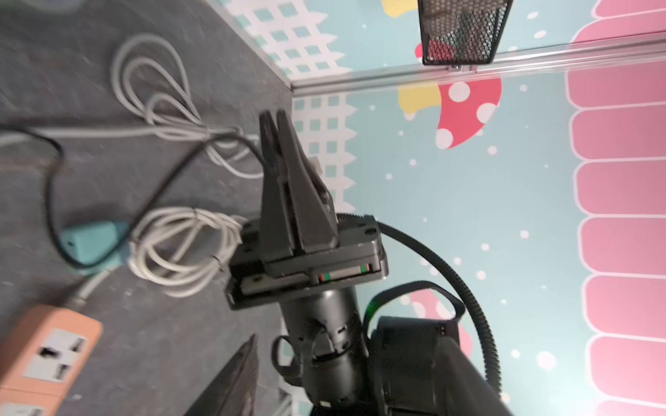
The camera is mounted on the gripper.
distance from camera to pixel (21, 102) (cm)? Round it.

25 centimeters

distance from camera to pixel (439, 61) (cm)? Round it.

36 centimeters

distance from camera to pixel (602, 5) (cm)? Round it.

48 centimeters

